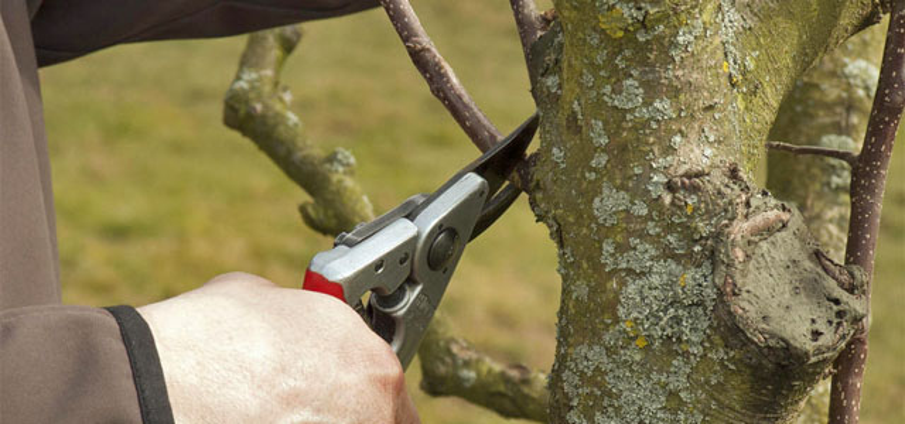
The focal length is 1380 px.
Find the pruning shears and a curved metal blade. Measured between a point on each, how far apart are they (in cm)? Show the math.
Pruning shears: pixel (419, 248), depth ≈ 60.8 cm
Curved metal blade: pixel (494, 161), depth ≈ 63.5 cm
Difference in the image plane ≈ 5.2 cm
Depth difference = 63.5 − 60.8 = 2.7 cm
Distance = √(difference in the image plane² + depth difference²) = √(5.2² + 2.7²) = 5.9 cm
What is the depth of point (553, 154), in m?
0.568
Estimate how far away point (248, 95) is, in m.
0.857
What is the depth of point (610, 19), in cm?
53.1
